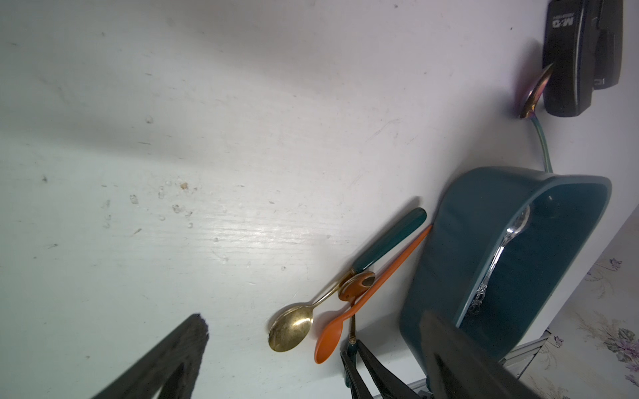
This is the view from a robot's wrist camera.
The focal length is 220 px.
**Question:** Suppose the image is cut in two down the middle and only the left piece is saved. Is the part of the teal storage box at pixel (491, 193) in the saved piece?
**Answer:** no

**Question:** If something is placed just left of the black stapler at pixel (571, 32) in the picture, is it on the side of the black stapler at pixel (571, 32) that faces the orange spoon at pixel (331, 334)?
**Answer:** yes

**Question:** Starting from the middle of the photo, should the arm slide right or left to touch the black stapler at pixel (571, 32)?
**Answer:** right

